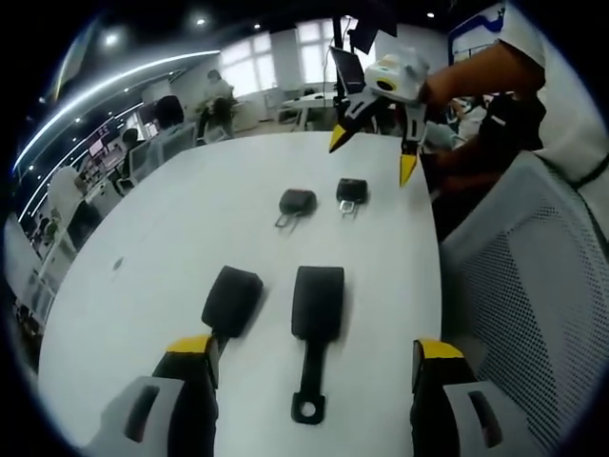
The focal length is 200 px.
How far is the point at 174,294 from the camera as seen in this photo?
23.0cm

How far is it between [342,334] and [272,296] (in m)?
0.088

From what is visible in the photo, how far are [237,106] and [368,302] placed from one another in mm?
4579

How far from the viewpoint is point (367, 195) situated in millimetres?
337

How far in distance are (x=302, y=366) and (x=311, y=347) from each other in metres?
0.022

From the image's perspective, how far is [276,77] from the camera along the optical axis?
10.055ft

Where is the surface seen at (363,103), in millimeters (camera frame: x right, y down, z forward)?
(78, -213, 247)

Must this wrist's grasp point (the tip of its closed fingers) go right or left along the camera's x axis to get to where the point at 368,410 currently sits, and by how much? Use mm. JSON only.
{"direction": "right", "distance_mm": 45}

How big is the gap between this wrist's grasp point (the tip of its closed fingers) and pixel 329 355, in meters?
0.073

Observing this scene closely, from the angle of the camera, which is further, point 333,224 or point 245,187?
point 245,187

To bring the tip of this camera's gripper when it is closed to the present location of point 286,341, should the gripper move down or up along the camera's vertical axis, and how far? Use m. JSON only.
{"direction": "down", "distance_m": 0.040}

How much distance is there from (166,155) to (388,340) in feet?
4.491

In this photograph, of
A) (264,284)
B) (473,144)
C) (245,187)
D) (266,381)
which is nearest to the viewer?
(266,381)

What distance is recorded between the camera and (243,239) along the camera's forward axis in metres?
0.292

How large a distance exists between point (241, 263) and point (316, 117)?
87.14 inches

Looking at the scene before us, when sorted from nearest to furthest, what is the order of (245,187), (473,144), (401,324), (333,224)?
1. (401,324)
2. (333,224)
3. (245,187)
4. (473,144)

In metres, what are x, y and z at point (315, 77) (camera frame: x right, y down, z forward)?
(0.050, -3.240, 2.971)

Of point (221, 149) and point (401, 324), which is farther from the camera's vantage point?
point (221, 149)

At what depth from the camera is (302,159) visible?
469mm

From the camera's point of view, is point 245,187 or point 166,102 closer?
point 245,187

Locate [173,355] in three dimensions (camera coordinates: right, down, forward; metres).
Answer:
(-0.067, 0.054, 0.068)

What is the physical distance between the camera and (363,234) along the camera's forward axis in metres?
0.274

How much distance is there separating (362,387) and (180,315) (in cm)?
22.7

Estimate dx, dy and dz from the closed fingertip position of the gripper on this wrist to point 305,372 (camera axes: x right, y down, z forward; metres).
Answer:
(-0.010, 0.059, 0.040)

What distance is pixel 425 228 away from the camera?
270 mm

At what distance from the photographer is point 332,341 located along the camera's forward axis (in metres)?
0.179

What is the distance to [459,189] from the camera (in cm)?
58.4
